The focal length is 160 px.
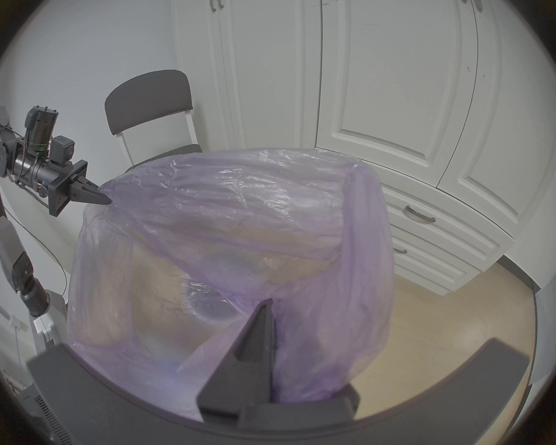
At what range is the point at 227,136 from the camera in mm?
685

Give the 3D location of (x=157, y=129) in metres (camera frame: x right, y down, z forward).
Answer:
(-0.786, -0.603, 0.765)

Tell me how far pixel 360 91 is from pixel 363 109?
5.0 centimetres

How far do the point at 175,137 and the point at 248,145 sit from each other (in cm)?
68.7

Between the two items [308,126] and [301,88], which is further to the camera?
[308,126]

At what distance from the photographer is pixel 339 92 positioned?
33.6cm

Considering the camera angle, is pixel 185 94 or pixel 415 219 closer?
pixel 415 219

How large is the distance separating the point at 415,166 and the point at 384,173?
0.304 feet

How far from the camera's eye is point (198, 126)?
29.54 inches

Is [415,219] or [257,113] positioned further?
[257,113]

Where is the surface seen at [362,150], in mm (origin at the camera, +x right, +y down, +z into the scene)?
(251, -210, 406)

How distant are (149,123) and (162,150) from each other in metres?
0.20

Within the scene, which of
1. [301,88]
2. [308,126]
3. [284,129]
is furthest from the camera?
[284,129]

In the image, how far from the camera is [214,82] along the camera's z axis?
1.660ft

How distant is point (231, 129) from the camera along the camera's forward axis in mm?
642

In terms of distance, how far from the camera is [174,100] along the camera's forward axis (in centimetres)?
46.9

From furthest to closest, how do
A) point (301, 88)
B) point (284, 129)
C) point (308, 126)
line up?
point (284, 129) > point (308, 126) > point (301, 88)

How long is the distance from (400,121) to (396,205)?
25.6 cm

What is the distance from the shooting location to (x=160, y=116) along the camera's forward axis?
485 mm

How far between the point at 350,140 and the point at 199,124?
80.1 centimetres

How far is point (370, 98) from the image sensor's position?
0.30m

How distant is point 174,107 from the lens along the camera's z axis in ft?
1.60

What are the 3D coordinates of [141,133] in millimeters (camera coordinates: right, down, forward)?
(-854, -555, 693)
